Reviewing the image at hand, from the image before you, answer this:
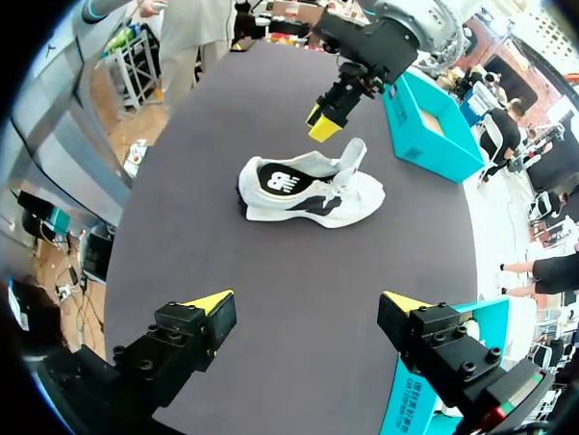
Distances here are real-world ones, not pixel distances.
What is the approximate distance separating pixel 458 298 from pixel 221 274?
59.0cm

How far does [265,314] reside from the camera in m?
0.324

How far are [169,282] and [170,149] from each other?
0.997 feet

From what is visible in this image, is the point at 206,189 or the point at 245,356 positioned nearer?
the point at 245,356

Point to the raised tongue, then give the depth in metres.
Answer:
[352,155], 0.296 metres

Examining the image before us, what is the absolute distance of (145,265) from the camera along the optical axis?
1.040 ft

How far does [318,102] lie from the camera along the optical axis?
230 millimetres

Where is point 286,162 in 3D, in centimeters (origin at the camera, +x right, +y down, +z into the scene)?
(-0.7, -9.4, 33.5)

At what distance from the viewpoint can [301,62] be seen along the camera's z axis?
2.048 ft

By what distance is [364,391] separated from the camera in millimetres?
280

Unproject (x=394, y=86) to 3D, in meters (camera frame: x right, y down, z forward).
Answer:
(0.345, -0.453, 0.514)

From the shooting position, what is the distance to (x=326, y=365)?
29.9 centimetres

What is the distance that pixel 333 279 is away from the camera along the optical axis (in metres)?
0.361

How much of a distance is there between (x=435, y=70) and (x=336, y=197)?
4.403 m

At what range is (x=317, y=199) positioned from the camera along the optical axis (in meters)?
0.329

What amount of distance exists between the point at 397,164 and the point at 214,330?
0.568 m

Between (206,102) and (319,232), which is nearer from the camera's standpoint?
(319,232)

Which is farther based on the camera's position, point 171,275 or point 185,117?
point 185,117
